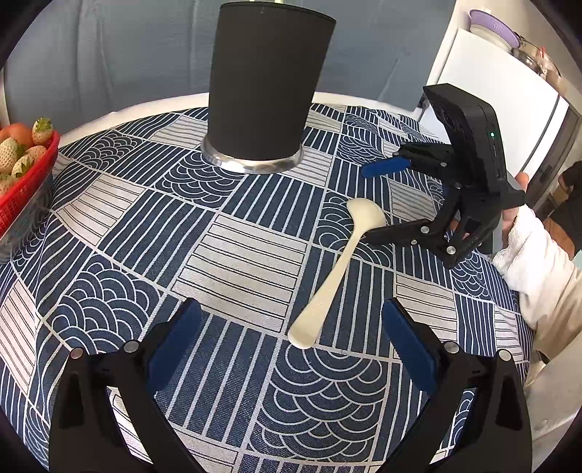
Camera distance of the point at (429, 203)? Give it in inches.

Around 9.9 in.

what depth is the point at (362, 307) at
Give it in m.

About 0.142 m.

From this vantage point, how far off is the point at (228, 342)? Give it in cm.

Approximately 11.1 cm.

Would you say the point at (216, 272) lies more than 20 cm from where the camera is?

Nope.

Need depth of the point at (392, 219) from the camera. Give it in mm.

211 mm.

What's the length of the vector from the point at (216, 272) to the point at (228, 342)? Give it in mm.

They're about 46 mm apart.

